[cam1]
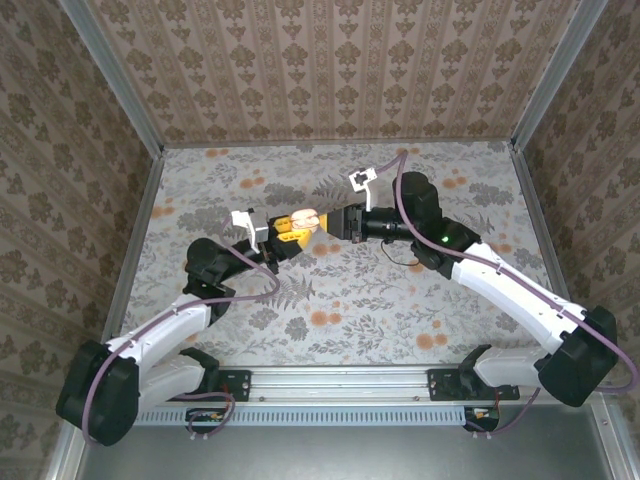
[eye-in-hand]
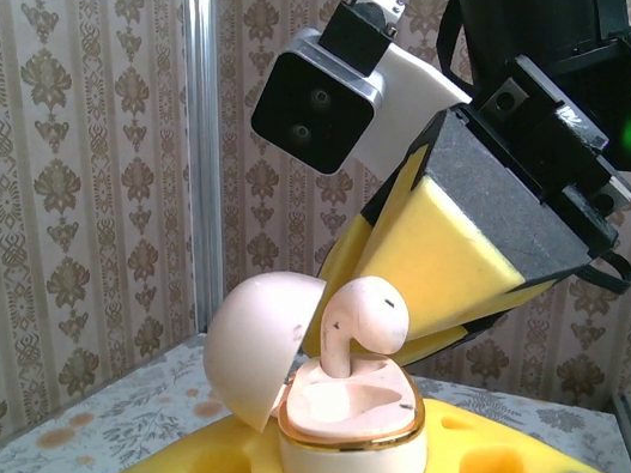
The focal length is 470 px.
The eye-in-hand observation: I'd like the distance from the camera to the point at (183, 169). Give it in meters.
Estimated at 0.873 m.
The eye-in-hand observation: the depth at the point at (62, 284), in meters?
That's 0.668 m.
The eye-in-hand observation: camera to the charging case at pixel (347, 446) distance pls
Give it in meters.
I'd say 0.058 m.
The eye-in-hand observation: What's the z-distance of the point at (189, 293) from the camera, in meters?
I'd estimate 0.921 m.
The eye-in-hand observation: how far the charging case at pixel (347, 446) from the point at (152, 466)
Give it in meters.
Estimated: 0.029 m.
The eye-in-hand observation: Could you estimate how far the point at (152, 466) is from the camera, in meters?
The depth is 0.066 m.
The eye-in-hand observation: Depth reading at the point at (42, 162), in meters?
0.626 m or so.
